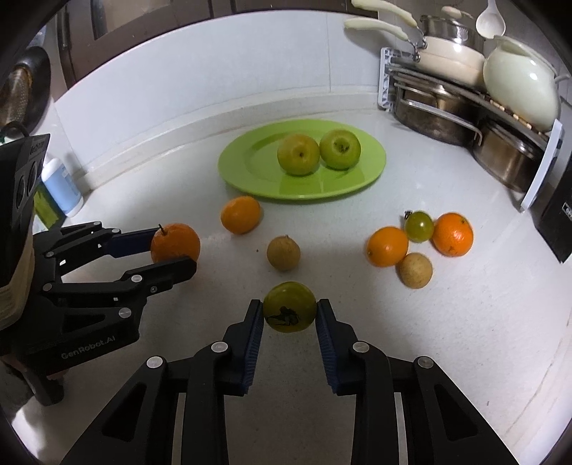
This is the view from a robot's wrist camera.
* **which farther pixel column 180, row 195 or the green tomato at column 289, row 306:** pixel column 180, row 195
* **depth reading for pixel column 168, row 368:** 6.5cm
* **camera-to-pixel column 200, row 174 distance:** 28.9cm
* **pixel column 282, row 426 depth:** 10.1cm
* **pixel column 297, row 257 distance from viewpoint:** 16.6cm
